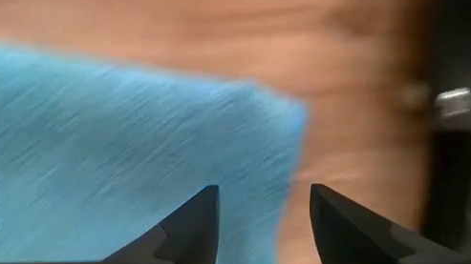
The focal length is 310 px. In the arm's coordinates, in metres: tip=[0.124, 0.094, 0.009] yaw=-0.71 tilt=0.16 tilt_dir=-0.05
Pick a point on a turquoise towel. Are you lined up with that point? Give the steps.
Turquoise towel: pixel (78, 143)
Where the gripper would land: (253, 173)
Offset right in the picture ≈ -0.070 m
Offset up in the picture ≈ 0.015 m
Picture right, in the arm's axes = (cos(yaw), sin(yaw)) = (cos(-0.71), sin(-0.71)) = (0.758, -0.652)
Picture up, in the arm's axes = (-sin(yaw), cos(yaw)) = (0.652, 0.758)
Move = offset right × picture right + offset up × picture up = -0.070 × (0.758, -0.652) + 0.015 × (0.652, 0.758) = (-0.043, 0.057) m
New position = tip + move = (0.124, 0.094) + (-0.043, 0.057) = (0.081, 0.151) m
Distance to move = √((-0.043)² + 0.057²) = 0.071 m
Lined up (within 0.02 m)? 0.071 ≥ 0.02, so no
